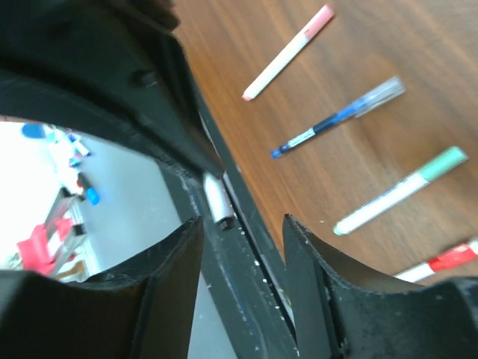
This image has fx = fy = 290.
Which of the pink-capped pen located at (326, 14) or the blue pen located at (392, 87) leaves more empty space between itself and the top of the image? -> The blue pen.
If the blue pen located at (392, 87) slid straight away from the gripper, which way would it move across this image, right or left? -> Right.
